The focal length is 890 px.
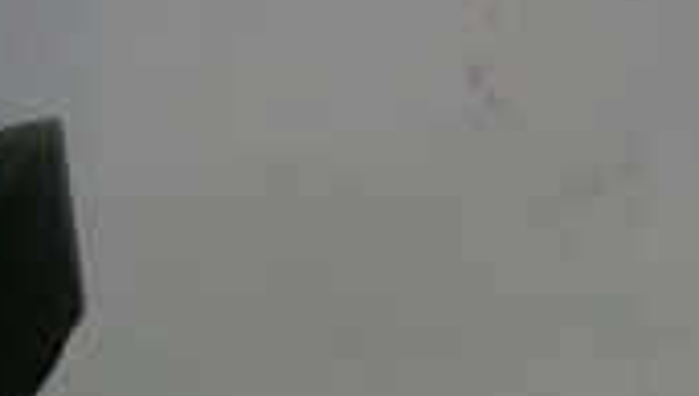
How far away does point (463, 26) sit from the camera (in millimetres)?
285

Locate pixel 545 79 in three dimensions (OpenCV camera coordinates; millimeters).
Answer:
(65, -39, 288)

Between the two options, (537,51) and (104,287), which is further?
(104,287)

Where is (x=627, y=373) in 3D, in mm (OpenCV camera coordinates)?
(97, 60, 313)

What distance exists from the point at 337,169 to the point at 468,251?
0.052 meters

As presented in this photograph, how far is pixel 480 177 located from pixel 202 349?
11.2cm

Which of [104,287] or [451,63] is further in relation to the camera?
[104,287]

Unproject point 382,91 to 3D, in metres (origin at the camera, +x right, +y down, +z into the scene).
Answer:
(0.011, -0.035, 0.291)

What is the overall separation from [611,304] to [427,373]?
68 millimetres

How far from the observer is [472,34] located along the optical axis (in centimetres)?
28.5

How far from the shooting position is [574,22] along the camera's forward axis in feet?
0.930

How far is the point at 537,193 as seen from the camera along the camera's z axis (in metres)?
0.298

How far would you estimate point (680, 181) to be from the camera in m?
0.296

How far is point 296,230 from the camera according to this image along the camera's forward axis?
303 millimetres

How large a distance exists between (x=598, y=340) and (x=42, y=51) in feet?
0.693

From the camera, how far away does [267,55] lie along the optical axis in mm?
289

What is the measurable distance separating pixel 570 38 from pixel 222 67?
0.114 metres

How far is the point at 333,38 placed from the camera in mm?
287

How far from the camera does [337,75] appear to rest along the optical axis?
29.0cm

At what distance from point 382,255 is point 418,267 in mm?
13
